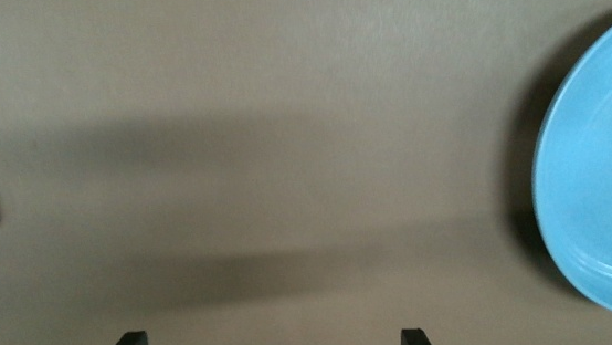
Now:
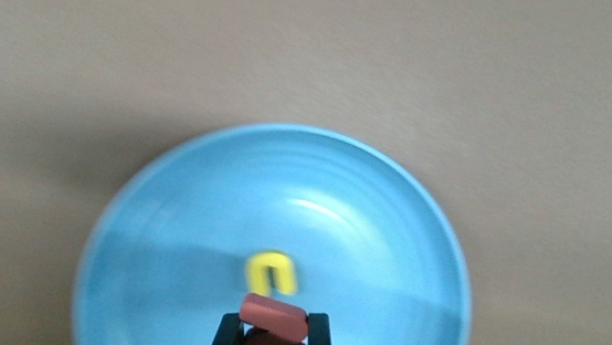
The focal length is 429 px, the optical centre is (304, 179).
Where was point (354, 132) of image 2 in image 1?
out of view
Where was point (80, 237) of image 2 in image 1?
[489, 157]
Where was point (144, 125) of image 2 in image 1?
[523, 41]
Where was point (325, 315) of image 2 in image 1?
on the gripper
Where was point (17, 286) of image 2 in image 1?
[447, 215]
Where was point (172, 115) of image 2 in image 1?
[545, 24]
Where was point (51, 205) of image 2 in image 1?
[460, 138]
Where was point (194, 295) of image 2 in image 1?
[600, 173]
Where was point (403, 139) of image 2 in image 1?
out of view
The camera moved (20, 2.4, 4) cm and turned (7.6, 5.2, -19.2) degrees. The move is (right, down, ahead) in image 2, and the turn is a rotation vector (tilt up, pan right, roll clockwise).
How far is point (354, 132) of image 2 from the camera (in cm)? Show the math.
Same point in image 1: out of view, so can't triangulate
Depth ≈ 23.0 cm
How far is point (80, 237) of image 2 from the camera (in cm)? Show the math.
Same point in image 1: (489, 157)
Lens distortion: small
With the camera's turn undone = (489, 157) rotated by (-7.6, -5.2, 19.2) degrees = (435, 267)
Parallax in x = 435 - 80 = 355 px
Pixels from centre = 435 - 304 = 131 px
Depth = (focal length · move right - pixels from centre · move ahead) / parallax = (429 · 20 - 131 · 4) / 355 = (8580 - 524) / 355 = 8056 / 355 = 22.7 cm
